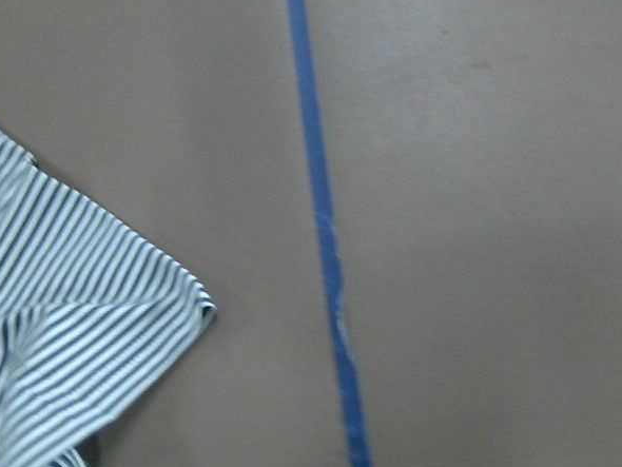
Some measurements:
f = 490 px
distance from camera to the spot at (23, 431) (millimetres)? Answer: about 231 millimetres
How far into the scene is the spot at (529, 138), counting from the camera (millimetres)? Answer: about 233 millimetres
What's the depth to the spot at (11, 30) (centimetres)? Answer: about 30.7 centimetres
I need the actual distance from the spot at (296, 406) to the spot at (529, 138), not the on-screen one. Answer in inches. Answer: about 6.7 inches
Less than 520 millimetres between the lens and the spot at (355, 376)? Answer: yes
